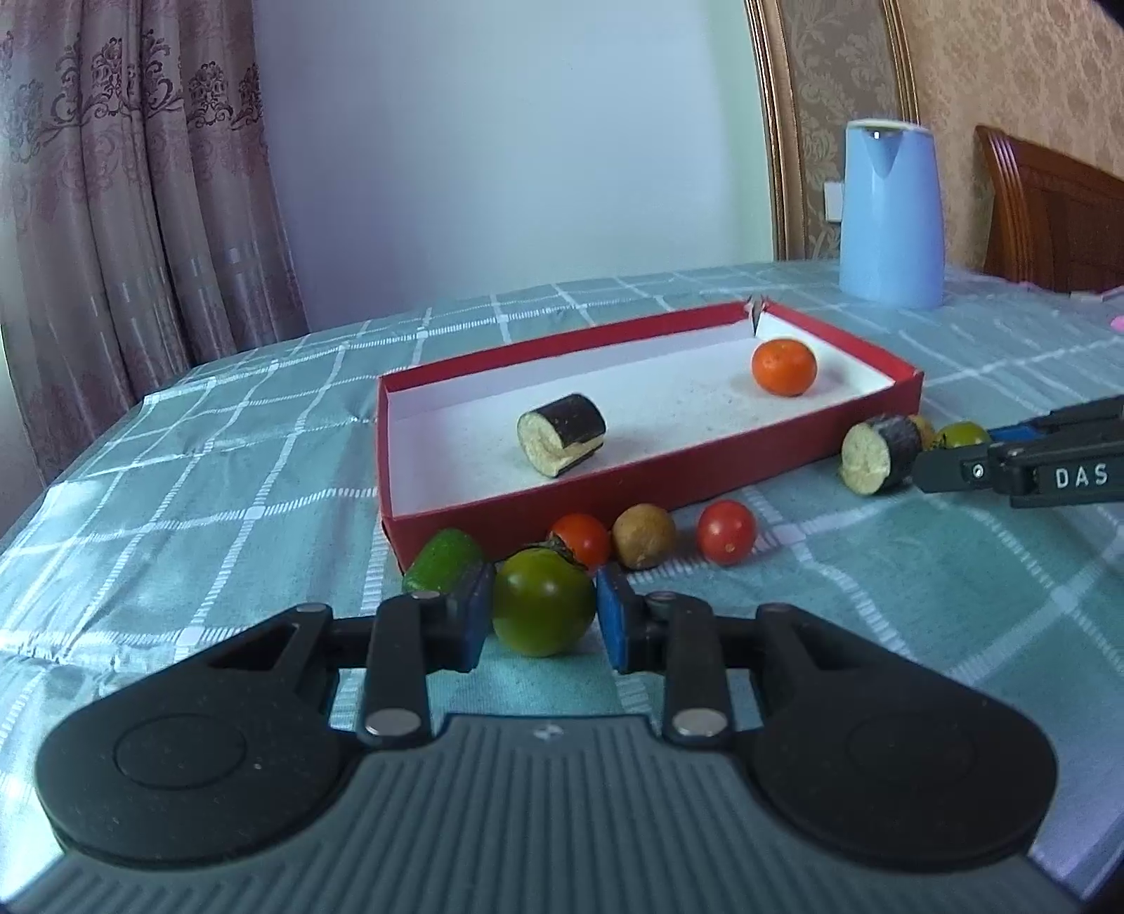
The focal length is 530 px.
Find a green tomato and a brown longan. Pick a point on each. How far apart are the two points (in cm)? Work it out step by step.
Green tomato: pixel (543, 602), depth ≈ 14.6 cm
Brown longan: pixel (645, 536), depth ≈ 20.0 cm
Offset across the image ≈ 4.0 cm
Depth offset = 20.0 − 14.6 = 5.4 cm
Total distance = √(offset across the image² + depth offset²) = √(4.0² + 5.4²) = 6.7 cm
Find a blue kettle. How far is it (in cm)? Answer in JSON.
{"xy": [893, 215], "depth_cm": 47.9}
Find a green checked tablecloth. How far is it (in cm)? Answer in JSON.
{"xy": [211, 507], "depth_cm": 28.9}
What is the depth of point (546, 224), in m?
1.163
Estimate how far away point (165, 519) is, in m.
0.280
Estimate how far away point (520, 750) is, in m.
0.056
